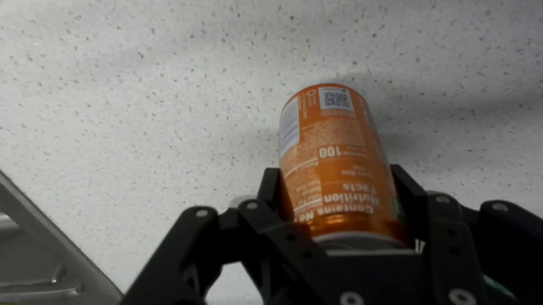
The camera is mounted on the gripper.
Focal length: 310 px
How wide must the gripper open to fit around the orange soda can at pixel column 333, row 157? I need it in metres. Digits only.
0.05
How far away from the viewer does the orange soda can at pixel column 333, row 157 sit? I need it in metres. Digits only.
0.14
